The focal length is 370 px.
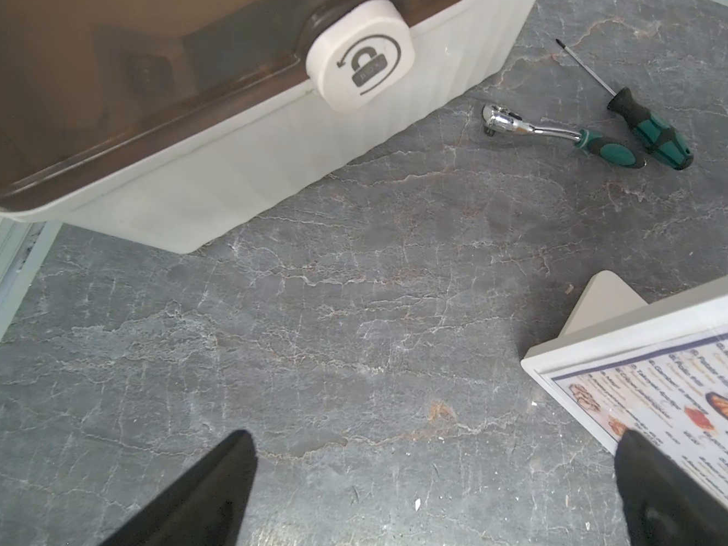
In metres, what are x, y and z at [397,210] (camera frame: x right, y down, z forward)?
(0.030, -0.048, 0.299)

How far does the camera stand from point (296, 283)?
0.969ft

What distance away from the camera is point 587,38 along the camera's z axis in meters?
0.314

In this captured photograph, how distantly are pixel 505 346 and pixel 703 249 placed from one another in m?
0.203

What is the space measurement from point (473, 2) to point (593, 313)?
228mm

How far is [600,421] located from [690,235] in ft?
0.625

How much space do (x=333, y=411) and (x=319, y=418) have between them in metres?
0.011

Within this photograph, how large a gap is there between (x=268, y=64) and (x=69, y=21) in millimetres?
61

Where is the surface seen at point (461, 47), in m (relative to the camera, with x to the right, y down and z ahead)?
(0.064, -0.138, 0.223)

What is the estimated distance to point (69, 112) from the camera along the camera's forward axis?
142mm

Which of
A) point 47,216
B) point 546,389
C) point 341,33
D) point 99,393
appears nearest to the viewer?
point 341,33

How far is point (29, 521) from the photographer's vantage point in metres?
0.284

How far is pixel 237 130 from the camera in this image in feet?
0.605

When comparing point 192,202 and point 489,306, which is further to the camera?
point 489,306

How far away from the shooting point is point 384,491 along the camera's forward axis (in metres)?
0.270

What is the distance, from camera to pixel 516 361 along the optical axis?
0.275 m

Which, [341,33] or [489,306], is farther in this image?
[489,306]

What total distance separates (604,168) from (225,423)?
14.18 inches

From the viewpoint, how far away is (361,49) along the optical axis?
15.7 centimetres

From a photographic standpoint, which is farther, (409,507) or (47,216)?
(409,507)

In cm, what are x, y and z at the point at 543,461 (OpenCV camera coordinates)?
(13.5, 13.2, 26.4)

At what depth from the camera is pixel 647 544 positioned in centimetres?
7.7

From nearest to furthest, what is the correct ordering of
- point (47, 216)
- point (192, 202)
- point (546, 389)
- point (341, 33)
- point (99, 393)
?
point (341, 33) → point (47, 216) → point (192, 202) → point (546, 389) → point (99, 393)
